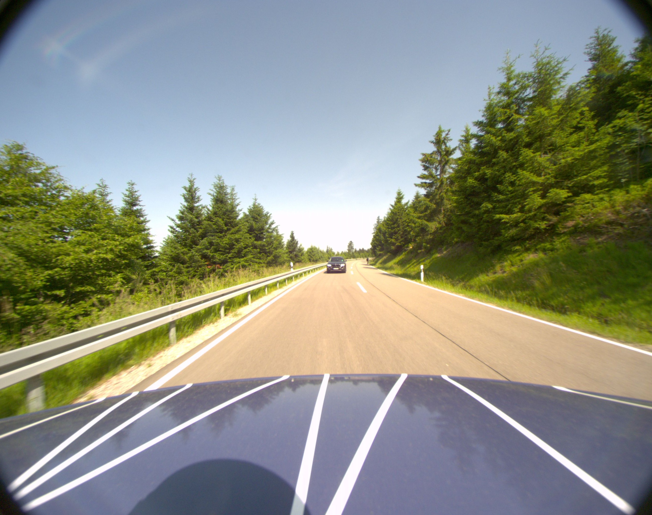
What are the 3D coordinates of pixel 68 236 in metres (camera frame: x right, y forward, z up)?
(-9.65, 8.53, 0.88)

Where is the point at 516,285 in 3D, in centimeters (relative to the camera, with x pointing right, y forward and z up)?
(774, 939, -105)

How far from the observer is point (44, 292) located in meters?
7.47

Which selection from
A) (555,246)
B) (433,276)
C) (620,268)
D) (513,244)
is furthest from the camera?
(433,276)

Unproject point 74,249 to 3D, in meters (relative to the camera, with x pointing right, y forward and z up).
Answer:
(-8.46, 7.65, 0.37)

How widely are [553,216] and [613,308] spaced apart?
6280 millimetres

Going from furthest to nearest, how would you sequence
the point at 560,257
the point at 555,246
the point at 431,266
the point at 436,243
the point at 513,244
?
1. the point at 436,243
2. the point at 431,266
3. the point at 513,244
4. the point at 555,246
5. the point at 560,257

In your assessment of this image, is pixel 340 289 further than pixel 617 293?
Yes

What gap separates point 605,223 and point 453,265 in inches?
317

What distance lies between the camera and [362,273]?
901 inches

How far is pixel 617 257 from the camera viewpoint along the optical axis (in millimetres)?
7185

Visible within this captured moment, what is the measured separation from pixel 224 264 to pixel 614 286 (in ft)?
76.0

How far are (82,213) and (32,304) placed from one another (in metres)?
3.60

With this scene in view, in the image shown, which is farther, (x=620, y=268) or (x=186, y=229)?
(x=186, y=229)

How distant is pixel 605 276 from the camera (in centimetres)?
700

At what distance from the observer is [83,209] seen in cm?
891

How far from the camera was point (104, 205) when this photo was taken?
9970mm

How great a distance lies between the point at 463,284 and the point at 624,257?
20.1 ft

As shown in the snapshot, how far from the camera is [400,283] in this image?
1433 centimetres

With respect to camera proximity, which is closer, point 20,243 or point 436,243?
point 20,243

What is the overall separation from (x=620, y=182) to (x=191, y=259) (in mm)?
27613

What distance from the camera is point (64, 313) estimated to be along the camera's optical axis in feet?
22.7

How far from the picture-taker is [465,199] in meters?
13.8
